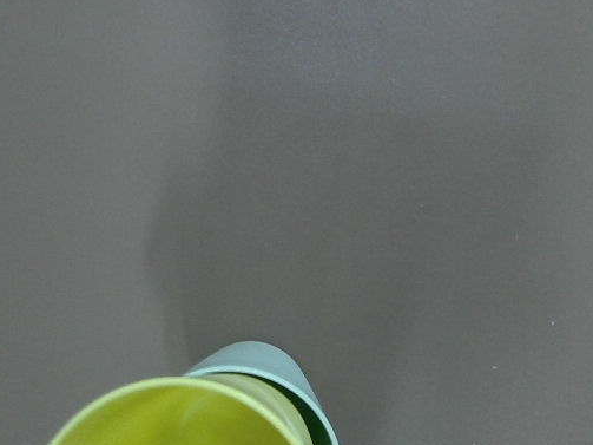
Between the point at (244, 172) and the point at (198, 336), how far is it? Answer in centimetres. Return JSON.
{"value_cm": 8.8}
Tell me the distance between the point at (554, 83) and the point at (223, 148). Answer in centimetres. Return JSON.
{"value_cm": 17.3}
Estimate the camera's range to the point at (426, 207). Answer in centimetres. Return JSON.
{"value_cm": 28.2}
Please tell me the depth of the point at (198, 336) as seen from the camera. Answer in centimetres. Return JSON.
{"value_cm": 28.2}
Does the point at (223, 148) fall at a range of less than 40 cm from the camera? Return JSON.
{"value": true}
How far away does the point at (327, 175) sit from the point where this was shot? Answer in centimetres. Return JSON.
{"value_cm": 28.1}
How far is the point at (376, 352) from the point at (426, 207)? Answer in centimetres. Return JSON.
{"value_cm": 7.9}
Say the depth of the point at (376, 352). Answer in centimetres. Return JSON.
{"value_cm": 28.3}
